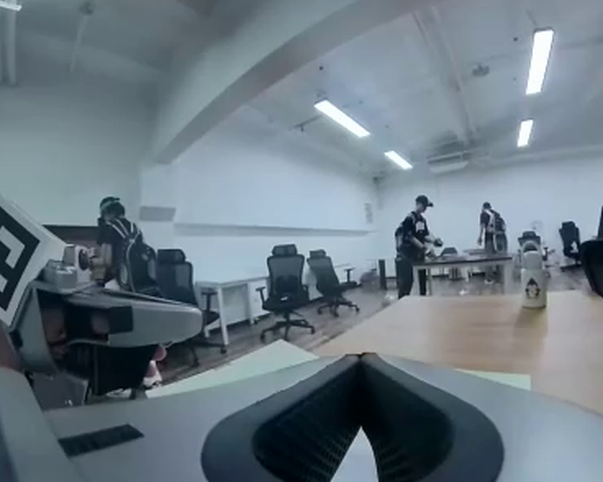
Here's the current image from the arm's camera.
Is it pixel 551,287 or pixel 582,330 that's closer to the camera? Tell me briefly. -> It's pixel 582,330.
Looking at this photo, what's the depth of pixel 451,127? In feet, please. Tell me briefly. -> I'd say 14.2 ft.
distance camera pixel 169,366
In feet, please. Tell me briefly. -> 7.7 ft or so.
